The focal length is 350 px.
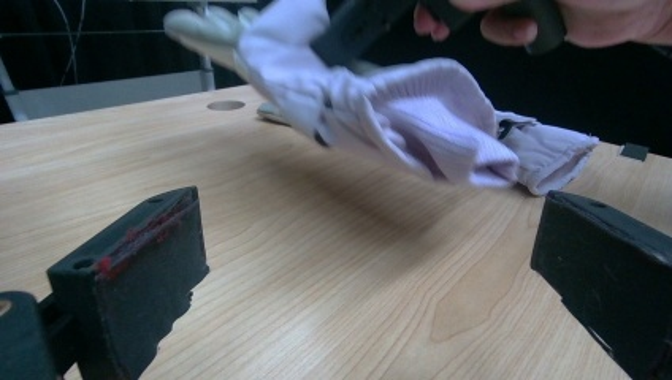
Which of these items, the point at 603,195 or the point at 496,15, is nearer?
the point at 496,15

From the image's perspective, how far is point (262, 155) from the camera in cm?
32.3

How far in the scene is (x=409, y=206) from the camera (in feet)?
0.83

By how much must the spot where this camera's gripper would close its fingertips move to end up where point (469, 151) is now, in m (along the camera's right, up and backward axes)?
(0.049, 0.025, -0.038)

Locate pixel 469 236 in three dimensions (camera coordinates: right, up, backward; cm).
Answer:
(8.7, -3.0, -22.5)

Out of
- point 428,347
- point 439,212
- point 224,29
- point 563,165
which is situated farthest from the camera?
point 563,165

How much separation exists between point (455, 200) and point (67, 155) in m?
0.34

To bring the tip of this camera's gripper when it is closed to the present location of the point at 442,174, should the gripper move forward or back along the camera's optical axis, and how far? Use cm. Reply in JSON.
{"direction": "forward", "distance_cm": 5.6}

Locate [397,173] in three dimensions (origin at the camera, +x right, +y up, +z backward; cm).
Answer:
(5.3, 1.5, -30.2)

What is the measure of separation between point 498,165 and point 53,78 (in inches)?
65.95

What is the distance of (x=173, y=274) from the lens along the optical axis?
78mm

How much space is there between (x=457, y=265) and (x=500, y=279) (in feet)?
0.08

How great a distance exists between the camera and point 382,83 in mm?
158

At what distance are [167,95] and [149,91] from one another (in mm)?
78

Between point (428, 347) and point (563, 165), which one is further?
point (563, 165)

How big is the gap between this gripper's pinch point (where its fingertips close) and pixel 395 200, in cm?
15.2

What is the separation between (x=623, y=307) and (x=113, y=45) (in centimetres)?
173.8

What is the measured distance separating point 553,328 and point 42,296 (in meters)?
0.25

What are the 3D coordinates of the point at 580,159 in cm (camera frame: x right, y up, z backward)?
(20.1, 2.6, -28.0)

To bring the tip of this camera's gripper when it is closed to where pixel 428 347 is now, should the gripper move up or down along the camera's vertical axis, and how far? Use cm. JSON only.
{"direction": "down", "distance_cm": 6.2}

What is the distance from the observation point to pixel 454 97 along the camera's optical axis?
0.18 metres

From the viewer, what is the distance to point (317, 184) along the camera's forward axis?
27.8 centimetres

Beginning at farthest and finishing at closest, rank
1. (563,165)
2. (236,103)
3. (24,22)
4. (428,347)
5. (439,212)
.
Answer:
(24,22), (236,103), (563,165), (439,212), (428,347)

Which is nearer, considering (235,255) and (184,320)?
(184,320)

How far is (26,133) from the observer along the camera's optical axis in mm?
352

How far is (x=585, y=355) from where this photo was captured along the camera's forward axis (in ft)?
0.49

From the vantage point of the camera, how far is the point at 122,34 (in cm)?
138.5
